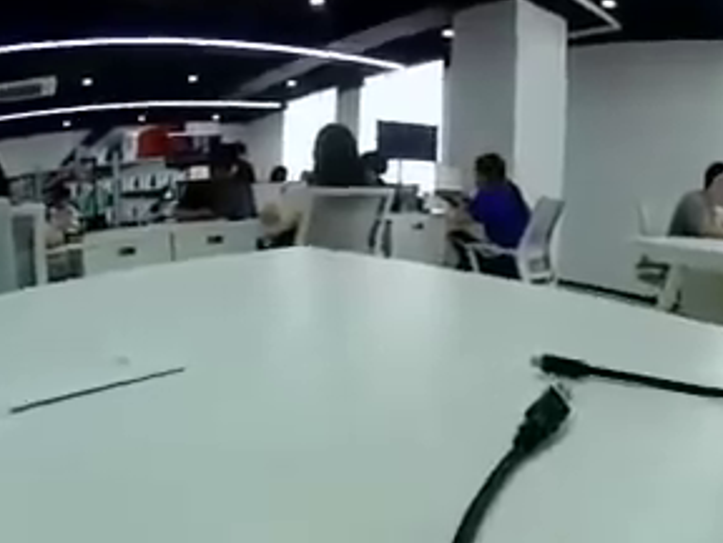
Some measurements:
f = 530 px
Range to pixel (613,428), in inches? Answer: 9.0 inches
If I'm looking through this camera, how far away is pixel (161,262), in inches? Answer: 86.5 inches
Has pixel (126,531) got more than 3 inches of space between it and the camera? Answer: yes
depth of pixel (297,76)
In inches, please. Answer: 258.7 inches
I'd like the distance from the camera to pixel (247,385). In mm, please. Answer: 301 millimeters
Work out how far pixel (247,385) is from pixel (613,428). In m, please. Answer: 0.204 meters
